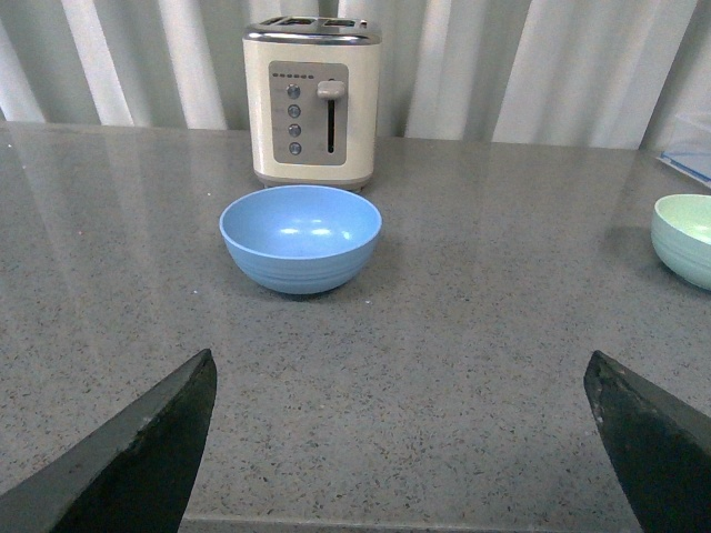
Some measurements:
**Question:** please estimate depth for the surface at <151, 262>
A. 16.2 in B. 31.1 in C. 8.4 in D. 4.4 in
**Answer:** A

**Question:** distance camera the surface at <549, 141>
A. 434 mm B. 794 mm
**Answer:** B

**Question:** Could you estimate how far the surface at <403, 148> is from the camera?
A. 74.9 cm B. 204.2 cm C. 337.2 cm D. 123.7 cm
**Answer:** A

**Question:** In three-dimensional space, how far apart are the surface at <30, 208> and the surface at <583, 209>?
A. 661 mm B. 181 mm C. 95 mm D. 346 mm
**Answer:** A

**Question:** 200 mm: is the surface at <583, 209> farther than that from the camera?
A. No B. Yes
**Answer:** B

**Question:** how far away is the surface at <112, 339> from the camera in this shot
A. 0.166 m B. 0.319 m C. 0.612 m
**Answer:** B

